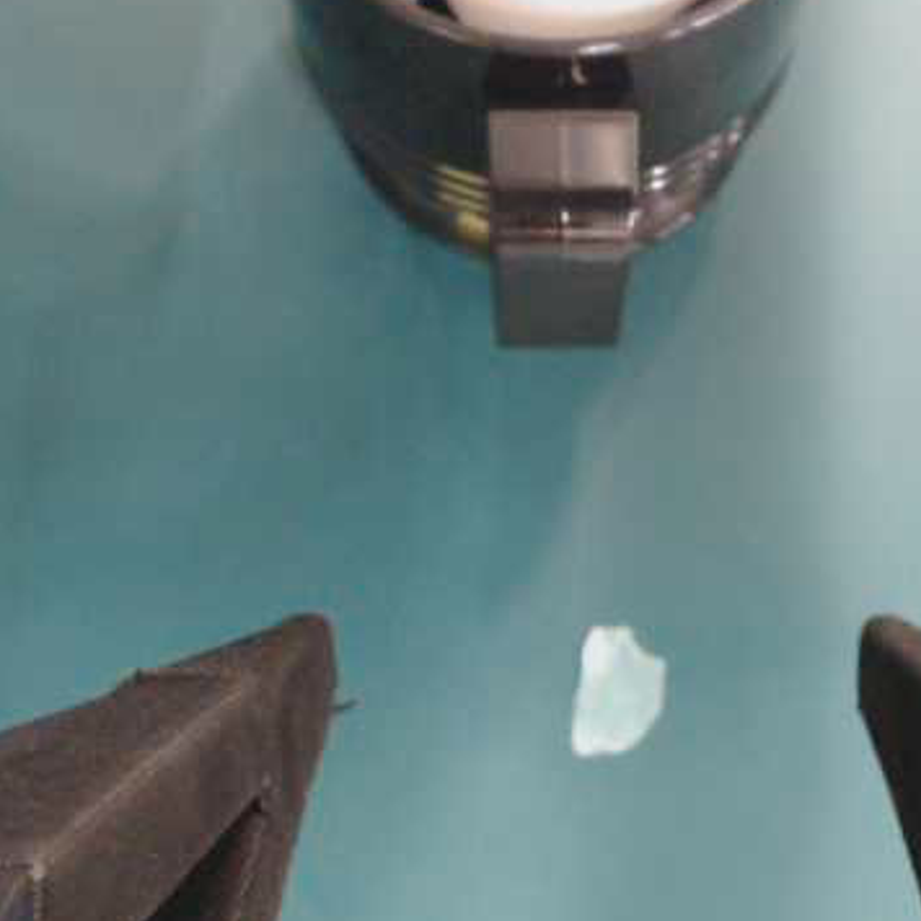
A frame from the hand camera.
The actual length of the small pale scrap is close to 1.8 centimeters.
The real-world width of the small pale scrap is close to 1.3 centimeters.
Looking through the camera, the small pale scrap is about 22.9 centimeters away.
